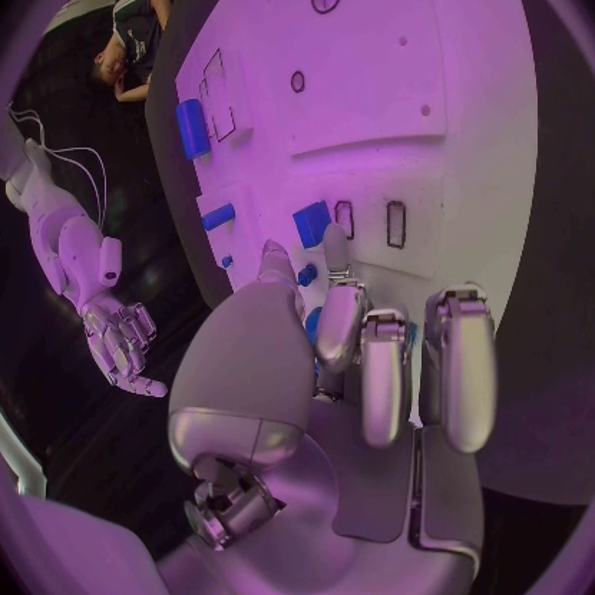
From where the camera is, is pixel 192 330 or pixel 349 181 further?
pixel 192 330

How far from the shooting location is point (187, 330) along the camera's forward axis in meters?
1.024

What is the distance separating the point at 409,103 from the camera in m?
0.070

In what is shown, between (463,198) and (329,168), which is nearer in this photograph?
(463,198)

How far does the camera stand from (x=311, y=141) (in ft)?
0.387

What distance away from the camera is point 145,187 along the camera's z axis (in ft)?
2.326

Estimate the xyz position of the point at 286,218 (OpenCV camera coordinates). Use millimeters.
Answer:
(-11, -60, 180)

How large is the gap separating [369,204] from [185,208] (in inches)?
16.66

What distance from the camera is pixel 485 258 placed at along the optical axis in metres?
0.081

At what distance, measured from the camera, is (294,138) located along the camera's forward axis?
0.415ft

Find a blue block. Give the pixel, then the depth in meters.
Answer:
[308,222], 0.122 meters

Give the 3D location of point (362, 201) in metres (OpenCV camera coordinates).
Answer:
(0.041, -0.050, 0.115)

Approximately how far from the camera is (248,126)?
14.8 cm

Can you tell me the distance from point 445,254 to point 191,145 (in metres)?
0.268

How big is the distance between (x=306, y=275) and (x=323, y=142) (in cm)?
9.5

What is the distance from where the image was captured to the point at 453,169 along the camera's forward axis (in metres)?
0.075

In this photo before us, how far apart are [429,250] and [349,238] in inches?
2.20

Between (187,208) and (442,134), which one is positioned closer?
(442,134)
